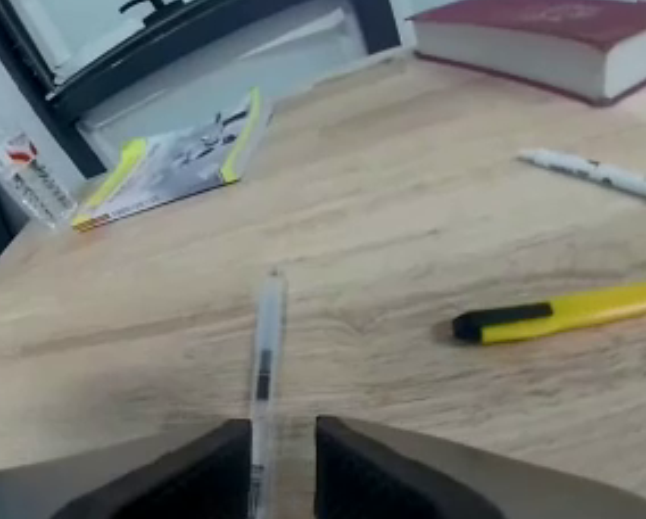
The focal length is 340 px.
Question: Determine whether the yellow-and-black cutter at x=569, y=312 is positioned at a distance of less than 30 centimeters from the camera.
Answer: yes

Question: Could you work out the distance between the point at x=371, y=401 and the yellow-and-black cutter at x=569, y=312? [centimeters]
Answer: It's about 8.8 centimeters.

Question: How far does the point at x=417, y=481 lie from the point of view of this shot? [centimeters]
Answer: Roughly 7.2 centimeters.

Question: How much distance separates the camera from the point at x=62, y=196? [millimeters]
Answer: The depth is 457 millimeters.

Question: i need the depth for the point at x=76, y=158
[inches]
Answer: Its depth is about 34.1 inches.

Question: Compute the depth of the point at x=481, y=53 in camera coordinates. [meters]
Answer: Looks like 0.310 meters.

